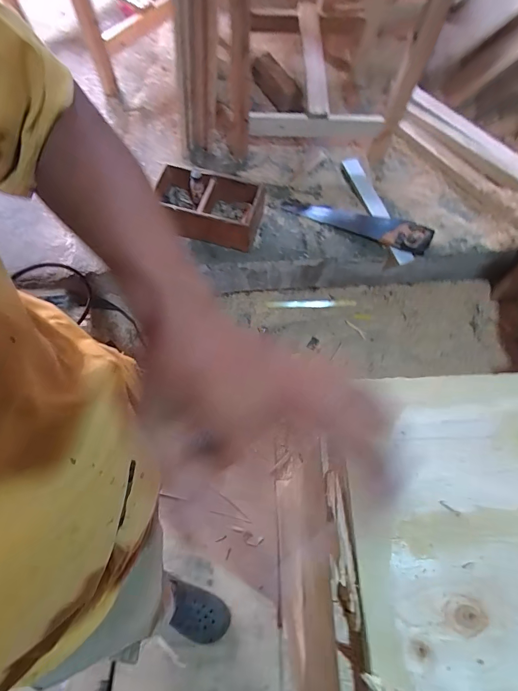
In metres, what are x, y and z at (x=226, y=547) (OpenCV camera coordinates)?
(-0.100, 0.629, 1.128)

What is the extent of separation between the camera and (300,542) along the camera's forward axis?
112.0 cm

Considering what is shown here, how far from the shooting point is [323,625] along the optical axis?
102.1cm

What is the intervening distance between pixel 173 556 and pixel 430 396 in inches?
44.67

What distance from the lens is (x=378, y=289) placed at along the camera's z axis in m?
1.471

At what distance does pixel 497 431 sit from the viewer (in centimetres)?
22.7

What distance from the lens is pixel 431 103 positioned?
1.270 m

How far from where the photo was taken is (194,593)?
105.3 centimetres

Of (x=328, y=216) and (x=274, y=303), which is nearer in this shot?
(x=328, y=216)

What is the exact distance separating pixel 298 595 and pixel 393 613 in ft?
3.496

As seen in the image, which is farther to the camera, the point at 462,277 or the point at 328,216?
the point at 462,277

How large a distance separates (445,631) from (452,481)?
7.5cm

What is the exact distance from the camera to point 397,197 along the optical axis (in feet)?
4.193

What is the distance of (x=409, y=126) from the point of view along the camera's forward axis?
1287 millimetres

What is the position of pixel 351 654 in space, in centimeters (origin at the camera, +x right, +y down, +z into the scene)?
(4.9, 16.4, 19.3)

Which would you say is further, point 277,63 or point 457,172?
point 277,63

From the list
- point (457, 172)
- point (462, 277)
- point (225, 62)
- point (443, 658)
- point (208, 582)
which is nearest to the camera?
point (443, 658)

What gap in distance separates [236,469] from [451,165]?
4.124 ft

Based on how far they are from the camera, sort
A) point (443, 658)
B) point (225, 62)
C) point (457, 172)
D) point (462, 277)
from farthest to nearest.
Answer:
point (225, 62) → point (462, 277) → point (457, 172) → point (443, 658)

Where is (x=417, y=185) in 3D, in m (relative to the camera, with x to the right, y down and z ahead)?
(0.551, -0.554, 1.257)

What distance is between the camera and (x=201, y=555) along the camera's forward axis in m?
1.108

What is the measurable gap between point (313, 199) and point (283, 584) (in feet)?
4.063

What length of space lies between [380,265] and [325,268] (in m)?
0.206
